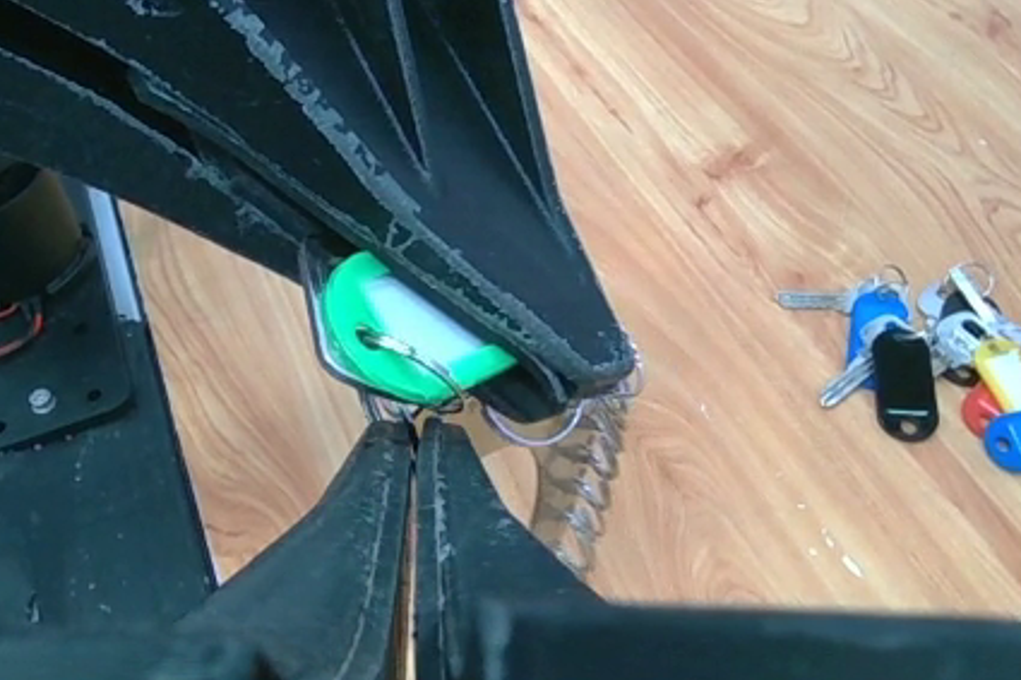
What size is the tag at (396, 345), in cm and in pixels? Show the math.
Actual size ≈ 2.4 cm
Endpoints: (321, 291), (465, 395)
Size in the image = √((465 − 321)² + (395 − 291)²) = 178 px
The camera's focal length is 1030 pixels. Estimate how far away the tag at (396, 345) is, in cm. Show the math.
Distance from the camera = focal length × actual size ÷ size in the image = 1030 × 2.4 ÷ 178 = 13.9 cm
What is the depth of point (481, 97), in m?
0.159
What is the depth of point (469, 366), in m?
0.140
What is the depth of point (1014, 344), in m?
0.401
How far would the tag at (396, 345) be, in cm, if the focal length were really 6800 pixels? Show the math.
Distance from the camera = focal length × actual size ÷ size in the image = 6800 × 2.4 ÷ 178 = 91.7 cm
